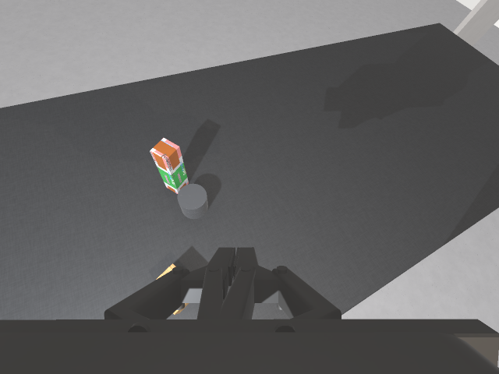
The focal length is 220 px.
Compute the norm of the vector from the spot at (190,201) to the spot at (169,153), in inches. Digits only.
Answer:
3.8
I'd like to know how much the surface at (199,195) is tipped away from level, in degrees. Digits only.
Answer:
0
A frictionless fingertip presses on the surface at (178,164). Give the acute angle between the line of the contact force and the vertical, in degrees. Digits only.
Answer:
90
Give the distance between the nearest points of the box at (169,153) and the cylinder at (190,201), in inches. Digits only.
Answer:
0.7
